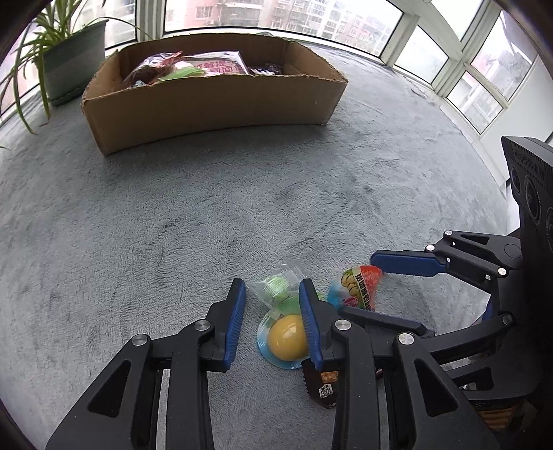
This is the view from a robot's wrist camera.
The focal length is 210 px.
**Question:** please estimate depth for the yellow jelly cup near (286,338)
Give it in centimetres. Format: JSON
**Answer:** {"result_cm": 10.4}

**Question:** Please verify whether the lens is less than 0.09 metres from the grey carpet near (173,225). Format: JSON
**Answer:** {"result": false}

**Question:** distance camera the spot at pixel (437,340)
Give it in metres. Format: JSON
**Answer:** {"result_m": 0.062}

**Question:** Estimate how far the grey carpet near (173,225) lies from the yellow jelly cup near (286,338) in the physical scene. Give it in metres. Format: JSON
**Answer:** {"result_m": 0.101}

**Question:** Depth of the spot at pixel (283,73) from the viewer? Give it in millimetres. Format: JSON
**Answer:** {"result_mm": 271}

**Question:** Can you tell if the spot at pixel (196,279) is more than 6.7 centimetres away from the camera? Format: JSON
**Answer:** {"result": true}

